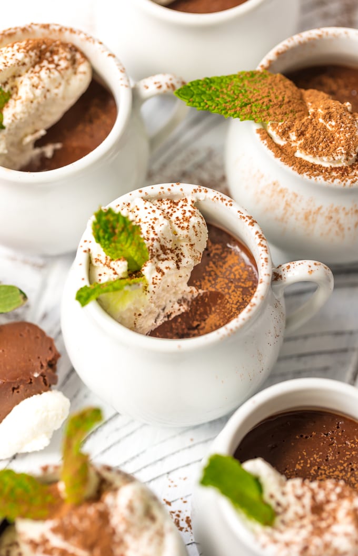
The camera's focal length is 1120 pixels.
Input: What gripper opening do I need for the whipped cream dollop at (x=162, y=265)?
1) 4.3 centimetres
2) 7.6 centimetres
Output: 1
Input: I'm wondering whether the mint sprig at (x=246, y=95) is less wide than 3 centimetres.
1) Yes
2) No
Output: 1
Input: So how long's the mint sprig at (x=246, y=95)?
1) 9.3 centimetres
2) 4.7 centimetres
Output: 2
Input: Looking at the picture, what's the actual width of the chocolate dessert in cup at (x=168, y=294)?
1) 19.7 centimetres
2) 9.0 centimetres
Output: 2
